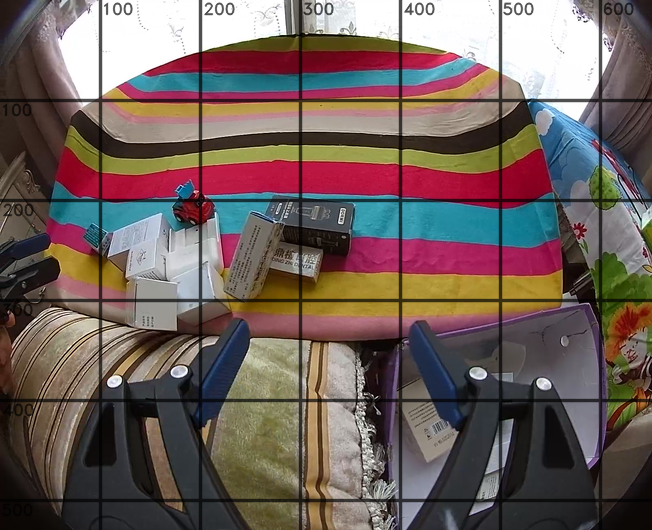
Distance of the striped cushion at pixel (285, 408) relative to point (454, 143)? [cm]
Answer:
43.4 centimeters
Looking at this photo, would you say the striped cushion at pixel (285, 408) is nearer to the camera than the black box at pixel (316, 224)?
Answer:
yes
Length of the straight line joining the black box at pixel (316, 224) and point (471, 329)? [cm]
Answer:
17.5 centimeters
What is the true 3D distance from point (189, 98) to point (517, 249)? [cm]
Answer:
69.7 centimeters
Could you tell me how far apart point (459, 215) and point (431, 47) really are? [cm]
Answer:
50.6 centimeters
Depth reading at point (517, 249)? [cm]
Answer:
25.8 centimeters
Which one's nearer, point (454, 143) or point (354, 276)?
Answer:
point (354, 276)
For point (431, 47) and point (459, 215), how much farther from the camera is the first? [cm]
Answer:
15.2 centimeters
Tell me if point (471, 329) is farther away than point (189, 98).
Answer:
no
